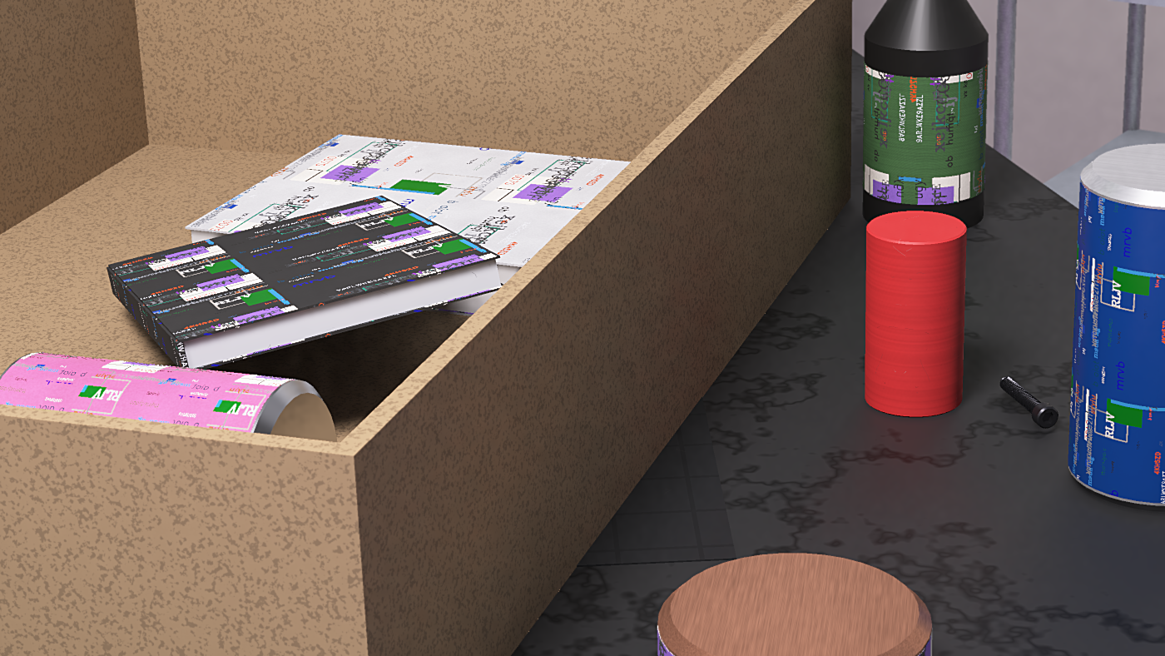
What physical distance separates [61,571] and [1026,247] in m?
0.584

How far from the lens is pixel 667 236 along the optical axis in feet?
3.117

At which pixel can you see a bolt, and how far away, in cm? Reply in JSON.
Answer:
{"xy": [1030, 403], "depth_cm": 98.6}

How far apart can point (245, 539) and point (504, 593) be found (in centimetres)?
13.0

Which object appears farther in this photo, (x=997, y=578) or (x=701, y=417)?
(x=701, y=417)

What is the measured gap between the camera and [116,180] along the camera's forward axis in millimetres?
1308

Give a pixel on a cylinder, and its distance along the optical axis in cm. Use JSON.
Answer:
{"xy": [914, 313], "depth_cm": 97.5}

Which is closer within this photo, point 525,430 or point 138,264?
point 525,430

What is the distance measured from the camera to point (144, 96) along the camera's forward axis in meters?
1.357

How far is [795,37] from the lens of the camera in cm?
111.4

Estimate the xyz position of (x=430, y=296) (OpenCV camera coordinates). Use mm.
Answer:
(-59, -12, 961)

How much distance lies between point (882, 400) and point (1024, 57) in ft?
10.603

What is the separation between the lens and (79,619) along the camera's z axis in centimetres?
73.4

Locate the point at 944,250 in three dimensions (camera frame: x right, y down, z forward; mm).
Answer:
(141, -30, 968)

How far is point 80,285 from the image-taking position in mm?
1158

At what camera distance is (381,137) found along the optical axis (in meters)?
1.318

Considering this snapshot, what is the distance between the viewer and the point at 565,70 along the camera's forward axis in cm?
127.0

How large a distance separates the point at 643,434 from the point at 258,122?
0.468m

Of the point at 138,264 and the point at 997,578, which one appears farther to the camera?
the point at 138,264
